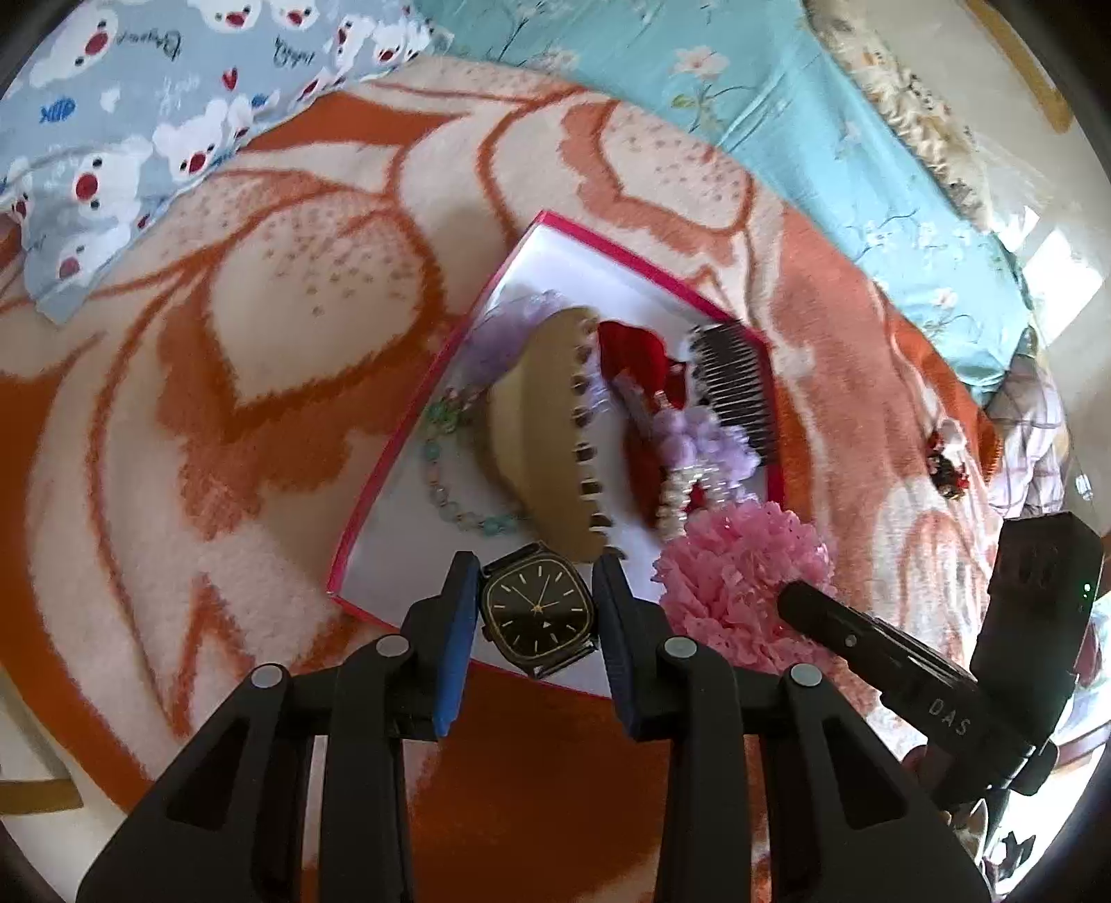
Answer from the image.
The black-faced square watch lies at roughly 10.9 cm from the camera.
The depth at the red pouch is 24.3 cm.
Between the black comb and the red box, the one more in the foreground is the red box.
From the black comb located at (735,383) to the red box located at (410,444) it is 21.5 cm.
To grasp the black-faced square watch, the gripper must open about 3.1 cm.
